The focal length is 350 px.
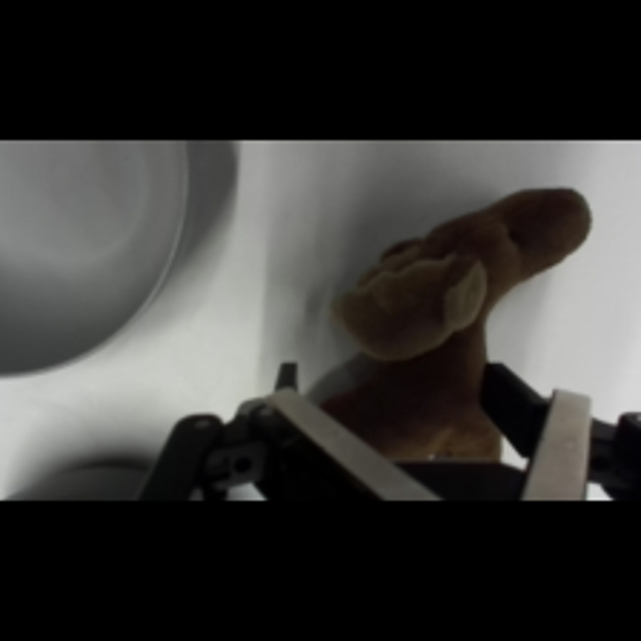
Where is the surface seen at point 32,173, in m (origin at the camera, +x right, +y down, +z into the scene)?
(-0.148, -0.078, 0.178)

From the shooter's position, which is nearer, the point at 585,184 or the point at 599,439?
the point at 599,439

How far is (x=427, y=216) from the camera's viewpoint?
187mm

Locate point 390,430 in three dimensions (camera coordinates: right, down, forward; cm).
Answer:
(3.2, 4.9, 16.1)

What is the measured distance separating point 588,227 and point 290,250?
0.451ft

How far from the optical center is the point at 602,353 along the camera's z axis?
0.20 m

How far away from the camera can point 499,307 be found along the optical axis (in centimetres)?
19.9

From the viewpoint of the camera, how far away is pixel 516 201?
0.493 feet

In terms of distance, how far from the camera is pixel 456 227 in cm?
14.8

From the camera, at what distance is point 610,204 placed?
7.31 inches

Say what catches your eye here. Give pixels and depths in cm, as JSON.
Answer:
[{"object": "deer", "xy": [459, 287], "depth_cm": 13.0}]

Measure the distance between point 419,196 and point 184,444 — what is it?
16.3cm

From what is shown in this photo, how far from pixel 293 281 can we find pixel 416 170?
0.09 meters

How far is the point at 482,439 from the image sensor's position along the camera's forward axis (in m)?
0.16

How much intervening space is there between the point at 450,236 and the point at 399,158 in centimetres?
6.1

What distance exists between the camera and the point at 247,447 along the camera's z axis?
0.331 ft

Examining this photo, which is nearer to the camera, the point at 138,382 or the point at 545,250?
the point at 545,250

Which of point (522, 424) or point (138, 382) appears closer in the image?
point (522, 424)
